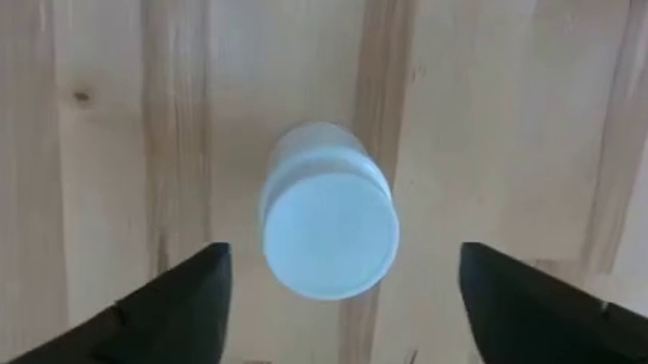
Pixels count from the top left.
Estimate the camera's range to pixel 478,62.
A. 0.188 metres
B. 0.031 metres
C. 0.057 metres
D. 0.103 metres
A
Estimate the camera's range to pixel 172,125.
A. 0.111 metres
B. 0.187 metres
B
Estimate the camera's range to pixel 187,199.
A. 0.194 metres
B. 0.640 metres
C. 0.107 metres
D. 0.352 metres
A
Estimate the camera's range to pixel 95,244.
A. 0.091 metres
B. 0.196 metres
B
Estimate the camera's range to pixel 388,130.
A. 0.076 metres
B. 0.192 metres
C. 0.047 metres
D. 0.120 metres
B
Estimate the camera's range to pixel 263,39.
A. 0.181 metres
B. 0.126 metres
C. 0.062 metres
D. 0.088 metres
A
